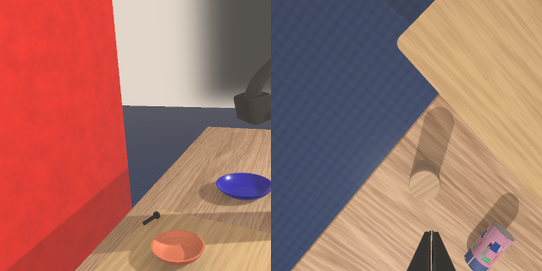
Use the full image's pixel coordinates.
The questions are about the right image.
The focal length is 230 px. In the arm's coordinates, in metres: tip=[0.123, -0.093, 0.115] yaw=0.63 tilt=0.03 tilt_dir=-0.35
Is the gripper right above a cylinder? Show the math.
Cylinder: pixel (424, 181)
Going straight down, the gripper lands at: (430, 189)
Gap right in the image ~ -0.007 m
Gap up in the image ~ 0.010 m
Image right, in the arm's axes = (cos(yaw), sin(yaw)) = (cos(0.63), sin(0.63)) = (0.808, 0.589)
Image up, in the arm's axes = (-sin(yaw), cos(yaw)) = (-0.589, 0.808)
Move = gap right * image right + gap up * image up = -0.007 * (0.808, 0.589) + 0.010 * (-0.589, 0.808) = (-0.012, 0.004) m
Goal = tip + move = (0.123, -0.093) + (-0.012, 0.004) = (0.111, -0.089) m
Distance to move = sqrt((-0.012)**2 + 0.004**2) = 0.013 m
Lined up (within 0.02 m)? 0.013 < 0.02, so yes
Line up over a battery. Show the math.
Battery: pixel (488, 248)
Going straight down, the gripper lands at: (430, 189)
Gap right in the image ~ 0.072 m
Gap up in the image ~ -0.083 m
Image right, in the arm's axes = (cos(yaw), sin(yaw)) = (cos(0.63), sin(0.63)) = (0.808, 0.589)
Image up, in the arm's axes = (-sin(yaw), cos(yaw)) = (-0.589, 0.808)
Move = gap right * image right + gap up * image up = 0.072 * (0.808, 0.589) + (-0.083) * (-0.589, 0.808) = (0.107, -0.025) m
Goal = tip + move = (0.123, -0.093) + (0.107, -0.025) = (0.230, -0.118) m
Distance to move = sqrt(0.107**2 + (-0.025)**2) = 0.110 m
Lined up already (within 0.02 m)? 0.110 >= 0.02, so no
